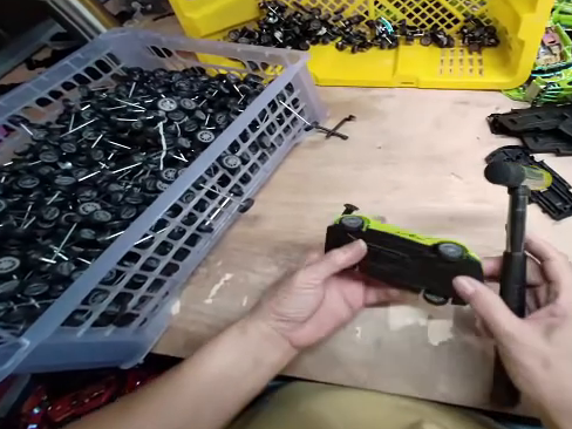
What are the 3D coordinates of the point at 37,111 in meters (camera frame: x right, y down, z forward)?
(-0.288, -0.168, 0.494)

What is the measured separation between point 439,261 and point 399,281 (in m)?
0.051

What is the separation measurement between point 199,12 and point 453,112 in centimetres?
39.0

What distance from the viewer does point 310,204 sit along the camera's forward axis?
432 mm

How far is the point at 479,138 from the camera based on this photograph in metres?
0.403

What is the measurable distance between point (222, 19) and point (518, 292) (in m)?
0.583

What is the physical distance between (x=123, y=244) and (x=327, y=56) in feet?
1.473

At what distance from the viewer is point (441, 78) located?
17.50 inches

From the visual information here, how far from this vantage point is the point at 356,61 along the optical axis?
50.6 cm

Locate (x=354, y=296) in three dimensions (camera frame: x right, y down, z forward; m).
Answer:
(0.063, 0.093, 0.341)

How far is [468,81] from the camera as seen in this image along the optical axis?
42.9 centimetres

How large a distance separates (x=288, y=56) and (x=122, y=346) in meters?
0.392

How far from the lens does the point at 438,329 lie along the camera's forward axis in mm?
337

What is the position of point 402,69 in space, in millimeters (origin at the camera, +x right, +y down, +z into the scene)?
(165, -277, 469)

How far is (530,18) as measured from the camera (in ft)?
1.026

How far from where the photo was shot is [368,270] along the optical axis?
0.317 meters

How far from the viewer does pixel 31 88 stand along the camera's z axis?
46.7 cm
